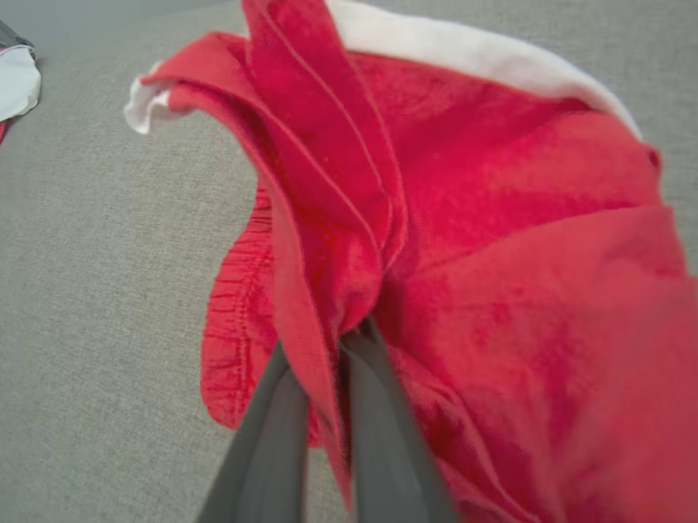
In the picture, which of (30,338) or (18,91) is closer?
(30,338)

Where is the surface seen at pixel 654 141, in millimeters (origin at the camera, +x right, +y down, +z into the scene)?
(123, -49, 152)

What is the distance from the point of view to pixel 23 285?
22.1cm

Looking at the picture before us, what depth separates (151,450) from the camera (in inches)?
6.27

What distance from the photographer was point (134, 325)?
0.183 metres

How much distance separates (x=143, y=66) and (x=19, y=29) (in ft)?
2.767

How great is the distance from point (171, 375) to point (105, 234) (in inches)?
4.27

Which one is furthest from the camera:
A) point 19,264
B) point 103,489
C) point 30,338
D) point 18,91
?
point 18,91

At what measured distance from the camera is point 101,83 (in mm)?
288

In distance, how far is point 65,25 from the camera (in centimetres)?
70.9

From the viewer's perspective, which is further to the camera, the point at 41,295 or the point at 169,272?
the point at 41,295

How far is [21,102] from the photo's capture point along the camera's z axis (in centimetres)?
30.9

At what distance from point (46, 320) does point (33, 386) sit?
3.9 cm

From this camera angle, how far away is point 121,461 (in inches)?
6.38

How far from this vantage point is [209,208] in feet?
0.643

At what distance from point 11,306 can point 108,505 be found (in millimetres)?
155

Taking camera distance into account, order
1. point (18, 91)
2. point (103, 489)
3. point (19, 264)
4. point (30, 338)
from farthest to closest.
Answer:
1. point (18, 91)
2. point (19, 264)
3. point (30, 338)
4. point (103, 489)

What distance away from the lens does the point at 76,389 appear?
18.1cm

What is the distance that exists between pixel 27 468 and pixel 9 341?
0.269 feet

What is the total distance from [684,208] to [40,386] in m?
0.322

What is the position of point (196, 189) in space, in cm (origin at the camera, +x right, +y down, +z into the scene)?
(-9.0, -4.3, 20.4)

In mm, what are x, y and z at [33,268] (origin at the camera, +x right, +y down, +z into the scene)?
(-215, 5, 223)

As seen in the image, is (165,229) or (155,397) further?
(165,229)
